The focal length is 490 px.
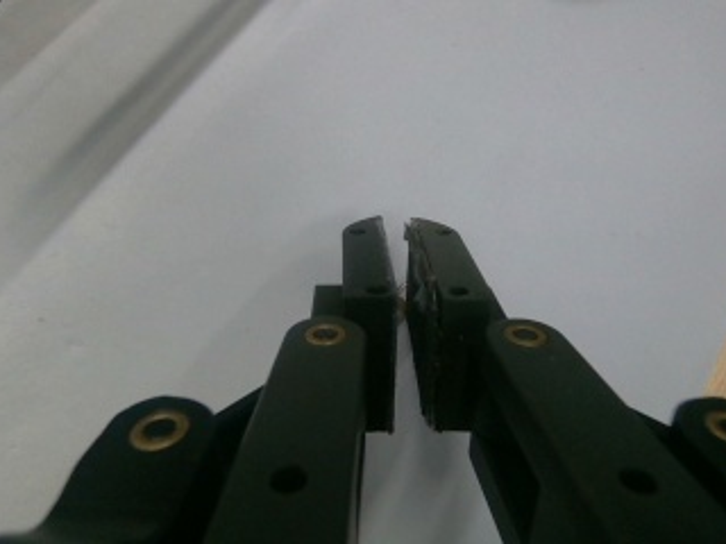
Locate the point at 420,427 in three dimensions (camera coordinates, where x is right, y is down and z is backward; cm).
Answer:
(1.2, 3.3, -10.4)

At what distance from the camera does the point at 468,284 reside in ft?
0.27

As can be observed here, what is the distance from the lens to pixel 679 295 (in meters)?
0.12

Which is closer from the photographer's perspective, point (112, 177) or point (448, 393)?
point (448, 393)

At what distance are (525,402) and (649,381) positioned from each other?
66 millimetres

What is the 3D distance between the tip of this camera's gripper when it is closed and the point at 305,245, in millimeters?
20

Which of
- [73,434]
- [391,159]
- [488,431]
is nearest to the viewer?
[488,431]

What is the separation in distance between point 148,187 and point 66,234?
0.02m

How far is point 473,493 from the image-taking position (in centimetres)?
10.1

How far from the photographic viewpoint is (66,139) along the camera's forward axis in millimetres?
122

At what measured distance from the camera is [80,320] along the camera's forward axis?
10.8 cm

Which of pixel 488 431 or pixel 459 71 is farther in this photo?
pixel 459 71

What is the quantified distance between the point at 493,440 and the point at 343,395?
0.092 ft

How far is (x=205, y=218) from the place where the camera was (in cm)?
11.7

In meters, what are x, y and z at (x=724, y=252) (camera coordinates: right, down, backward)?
(0.090, -0.005, -0.122)

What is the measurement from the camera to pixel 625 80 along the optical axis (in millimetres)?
136

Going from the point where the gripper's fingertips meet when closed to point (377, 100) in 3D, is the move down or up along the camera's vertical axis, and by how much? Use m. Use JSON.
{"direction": "up", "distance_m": 0.041}

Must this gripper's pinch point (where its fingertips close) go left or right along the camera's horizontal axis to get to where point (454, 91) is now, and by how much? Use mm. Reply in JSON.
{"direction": "right", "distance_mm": 20}

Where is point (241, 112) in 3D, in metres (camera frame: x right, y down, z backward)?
(-0.031, -0.041, -0.126)

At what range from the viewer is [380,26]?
0.451 feet

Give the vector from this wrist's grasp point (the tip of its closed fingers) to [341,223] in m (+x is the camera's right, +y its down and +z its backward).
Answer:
(-0.010, -0.007, -0.011)

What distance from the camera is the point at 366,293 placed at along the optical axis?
0.08 m

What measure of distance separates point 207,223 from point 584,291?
9.1 cm

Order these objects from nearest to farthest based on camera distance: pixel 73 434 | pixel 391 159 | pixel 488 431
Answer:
pixel 488 431, pixel 73 434, pixel 391 159

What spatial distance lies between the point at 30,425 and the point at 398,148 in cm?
10.3

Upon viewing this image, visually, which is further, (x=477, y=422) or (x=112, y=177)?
(x=112, y=177)

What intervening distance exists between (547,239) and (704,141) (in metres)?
0.06
